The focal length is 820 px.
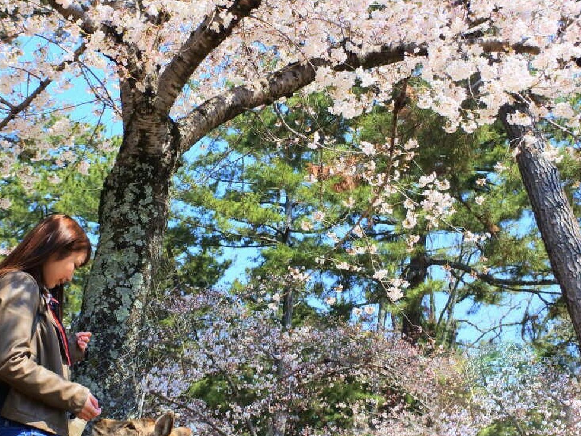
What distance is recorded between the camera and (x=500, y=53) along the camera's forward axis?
24.2 ft

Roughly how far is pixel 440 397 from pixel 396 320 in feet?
15.3

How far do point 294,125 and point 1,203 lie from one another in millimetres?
5027

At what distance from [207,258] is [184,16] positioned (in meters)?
20.8

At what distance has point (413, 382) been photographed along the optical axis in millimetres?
23895

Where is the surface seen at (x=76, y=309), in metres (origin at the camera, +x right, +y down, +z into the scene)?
(-6.86, 2.93, 25.95)

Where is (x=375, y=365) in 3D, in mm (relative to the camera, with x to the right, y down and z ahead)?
(2410, 4207, 23705)

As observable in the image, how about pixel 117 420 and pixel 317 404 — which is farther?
pixel 317 404

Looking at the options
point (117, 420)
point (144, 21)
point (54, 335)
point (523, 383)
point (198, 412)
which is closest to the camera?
point (54, 335)

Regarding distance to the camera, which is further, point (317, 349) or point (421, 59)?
point (317, 349)

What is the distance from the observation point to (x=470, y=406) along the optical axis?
2589 cm

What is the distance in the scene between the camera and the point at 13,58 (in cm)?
681

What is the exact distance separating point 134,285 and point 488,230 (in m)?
14.9

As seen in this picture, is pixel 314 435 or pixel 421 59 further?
pixel 314 435

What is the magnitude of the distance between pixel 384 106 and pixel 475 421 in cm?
1765

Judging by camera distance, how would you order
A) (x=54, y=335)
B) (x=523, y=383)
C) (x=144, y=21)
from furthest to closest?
(x=523, y=383) > (x=144, y=21) > (x=54, y=335)

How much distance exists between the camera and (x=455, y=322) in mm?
29047

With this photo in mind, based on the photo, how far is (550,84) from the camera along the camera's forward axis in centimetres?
717

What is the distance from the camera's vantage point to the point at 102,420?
15.3 ft

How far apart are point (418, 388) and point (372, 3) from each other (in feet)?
58.9

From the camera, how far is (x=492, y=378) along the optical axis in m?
29.0

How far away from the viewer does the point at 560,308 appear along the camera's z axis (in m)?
23.3

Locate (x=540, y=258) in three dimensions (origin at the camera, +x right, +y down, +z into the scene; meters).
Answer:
(6.48, 1.07, 21.91)
